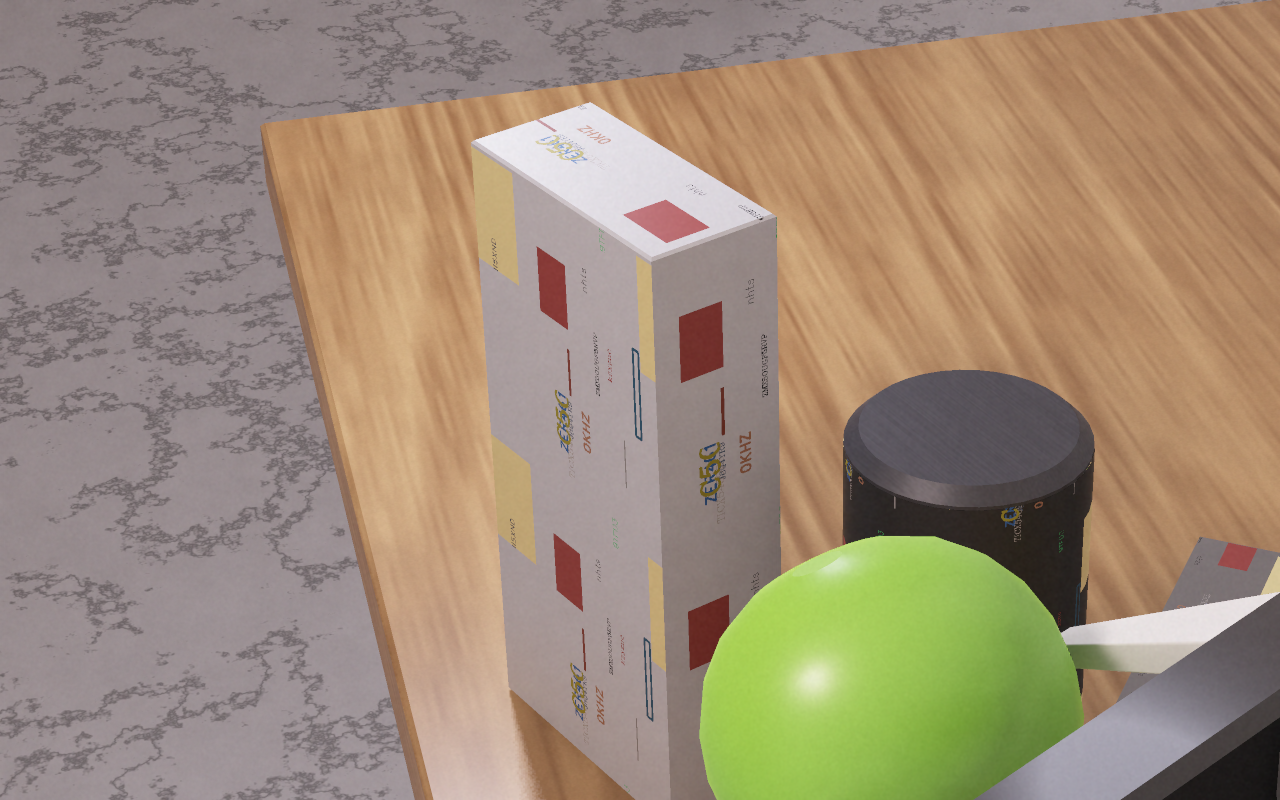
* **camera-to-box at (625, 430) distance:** 80 cm
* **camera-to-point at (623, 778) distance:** 87 cm
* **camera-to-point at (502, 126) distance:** 125 cm
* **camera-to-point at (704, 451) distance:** 80 cm
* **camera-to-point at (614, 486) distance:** 82 cm
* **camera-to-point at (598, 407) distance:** 81 cm
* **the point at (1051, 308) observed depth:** 110 cm
